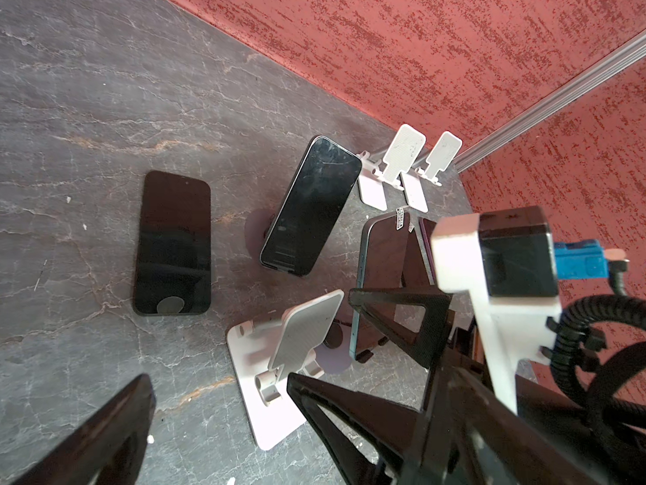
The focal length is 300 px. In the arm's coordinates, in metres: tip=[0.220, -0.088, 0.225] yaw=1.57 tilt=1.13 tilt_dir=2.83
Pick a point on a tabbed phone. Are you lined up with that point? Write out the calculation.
Tabbed phone: pixel (384, 277)
Going straight down, the gripper lands at: (153, 412)
Offset right in the image ≈ 0.173 m
Offset up in the image ≈ 0.109 m
Image right, in the arm's axes = (cos(yaw), sin(yaw)) = (cos(1.57), sin(1.57)) = (0.001, 1.000)
Image up, in the arm's axes = (-sin(yaw), cos(yaw)) = (-1.000, 0.001)
Move = offset right × image right + offset up × image up = 0.173 × (0.001, 1.000) + 0.109 × (-1.000, 0.001) = (-0.109, 0.173) m
New position = tip + move = (0.220, -0.088) + (-0.109, 0.173) = (0.111, 0.085) m
Length of the move = √((-0.109)² + 0.173²) = 0.204 m
Lined up (within 0.02 m)? 0.204 ≥ 0.02, so no
